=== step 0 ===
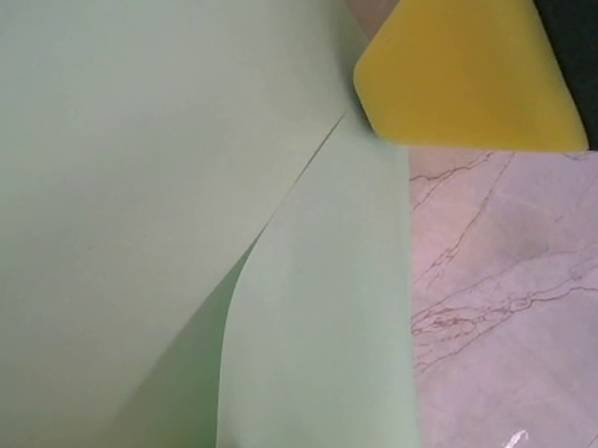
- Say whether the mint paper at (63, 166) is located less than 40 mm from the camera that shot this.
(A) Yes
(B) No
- B
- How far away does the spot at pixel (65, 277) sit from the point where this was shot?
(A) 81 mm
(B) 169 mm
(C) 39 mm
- A
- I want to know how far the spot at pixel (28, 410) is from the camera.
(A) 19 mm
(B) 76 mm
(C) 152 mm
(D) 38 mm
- B
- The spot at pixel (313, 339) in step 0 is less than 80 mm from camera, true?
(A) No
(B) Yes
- A
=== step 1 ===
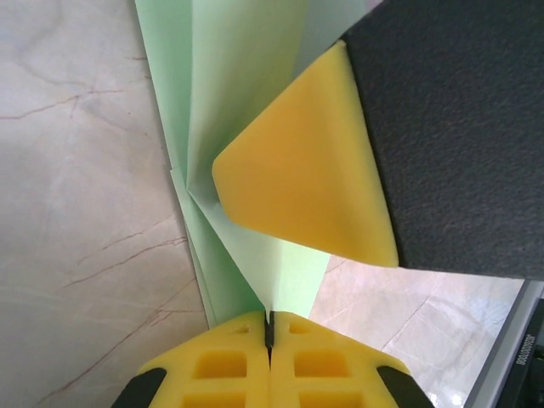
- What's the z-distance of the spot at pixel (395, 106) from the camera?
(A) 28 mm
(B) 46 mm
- B
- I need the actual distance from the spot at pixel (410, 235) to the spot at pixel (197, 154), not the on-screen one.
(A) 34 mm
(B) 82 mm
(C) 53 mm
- C
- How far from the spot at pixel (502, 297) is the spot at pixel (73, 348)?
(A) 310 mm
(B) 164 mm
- A
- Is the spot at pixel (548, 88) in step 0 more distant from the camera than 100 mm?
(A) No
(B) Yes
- A
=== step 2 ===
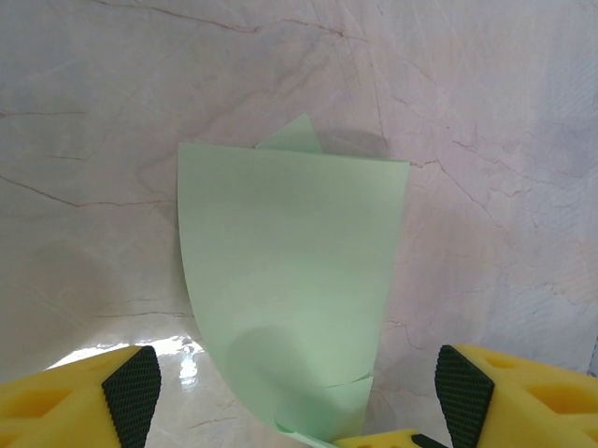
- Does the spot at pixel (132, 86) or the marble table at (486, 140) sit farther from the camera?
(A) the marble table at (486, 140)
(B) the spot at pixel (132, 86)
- A
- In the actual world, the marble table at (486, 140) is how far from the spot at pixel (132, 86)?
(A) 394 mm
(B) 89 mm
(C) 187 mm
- C
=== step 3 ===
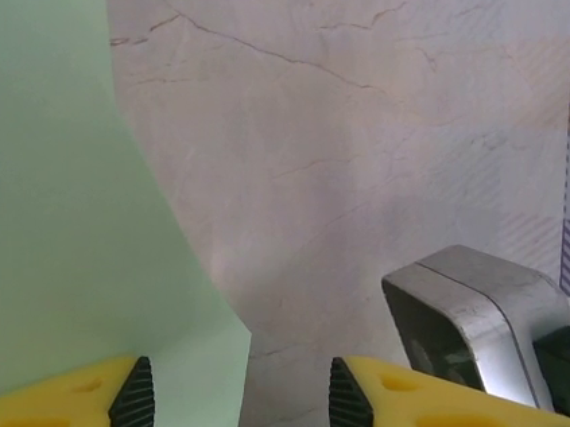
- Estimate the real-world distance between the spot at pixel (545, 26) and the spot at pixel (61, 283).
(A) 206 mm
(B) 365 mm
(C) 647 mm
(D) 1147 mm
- B
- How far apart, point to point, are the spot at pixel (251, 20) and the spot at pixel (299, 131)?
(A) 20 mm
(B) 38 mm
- B
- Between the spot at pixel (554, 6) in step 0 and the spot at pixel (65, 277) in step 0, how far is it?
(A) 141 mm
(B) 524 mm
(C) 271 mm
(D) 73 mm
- D
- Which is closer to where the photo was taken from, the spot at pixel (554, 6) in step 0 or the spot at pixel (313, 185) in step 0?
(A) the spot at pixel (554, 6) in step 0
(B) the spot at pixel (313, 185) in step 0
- A
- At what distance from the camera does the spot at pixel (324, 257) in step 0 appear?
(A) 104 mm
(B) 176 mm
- A
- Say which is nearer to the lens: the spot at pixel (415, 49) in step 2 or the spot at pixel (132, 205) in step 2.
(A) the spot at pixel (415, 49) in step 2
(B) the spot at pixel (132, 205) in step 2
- B
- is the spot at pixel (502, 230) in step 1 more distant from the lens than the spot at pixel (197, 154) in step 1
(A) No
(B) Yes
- A
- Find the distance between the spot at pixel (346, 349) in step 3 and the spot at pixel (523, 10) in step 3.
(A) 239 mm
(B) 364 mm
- A
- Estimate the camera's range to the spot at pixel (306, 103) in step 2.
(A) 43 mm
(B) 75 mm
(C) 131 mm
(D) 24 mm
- C
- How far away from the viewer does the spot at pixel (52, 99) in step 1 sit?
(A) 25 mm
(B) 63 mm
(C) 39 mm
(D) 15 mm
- B
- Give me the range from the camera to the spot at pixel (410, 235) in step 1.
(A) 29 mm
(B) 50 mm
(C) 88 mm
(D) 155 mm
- B
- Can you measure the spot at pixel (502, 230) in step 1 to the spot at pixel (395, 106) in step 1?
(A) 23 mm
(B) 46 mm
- A
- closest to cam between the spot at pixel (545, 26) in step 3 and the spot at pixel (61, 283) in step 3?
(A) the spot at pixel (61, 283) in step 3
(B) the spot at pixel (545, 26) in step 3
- A
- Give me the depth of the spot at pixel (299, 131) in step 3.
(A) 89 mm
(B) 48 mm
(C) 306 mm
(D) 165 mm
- D
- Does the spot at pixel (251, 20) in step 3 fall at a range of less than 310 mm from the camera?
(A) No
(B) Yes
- B
